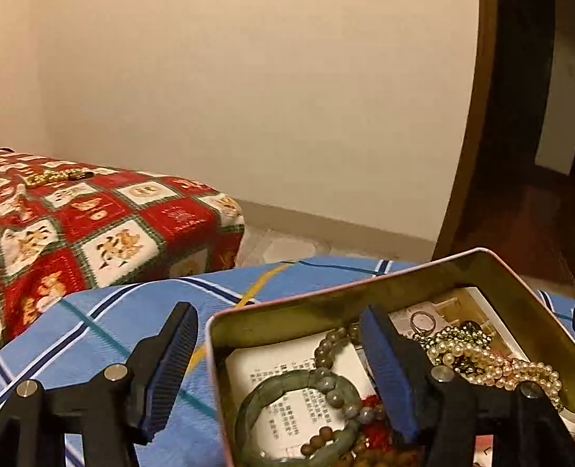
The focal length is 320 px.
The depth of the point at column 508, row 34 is 173 cm.
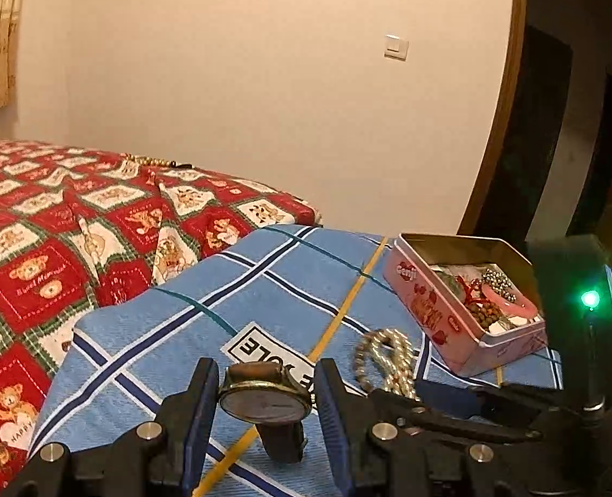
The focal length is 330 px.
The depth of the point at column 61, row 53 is 143 cm.
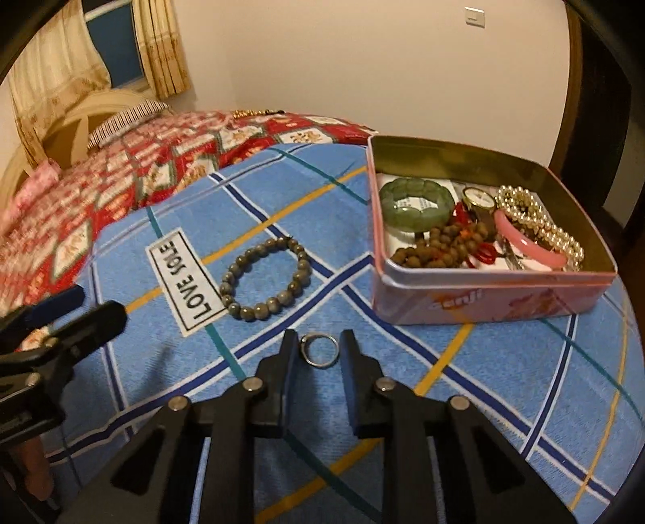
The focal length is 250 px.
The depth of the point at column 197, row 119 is 66 cm.
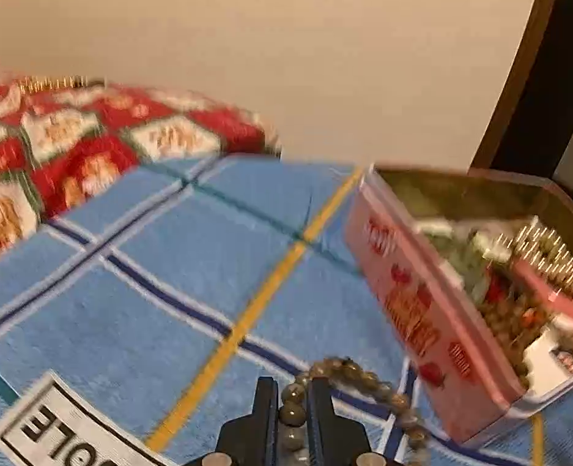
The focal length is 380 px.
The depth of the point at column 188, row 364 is 14 cm.
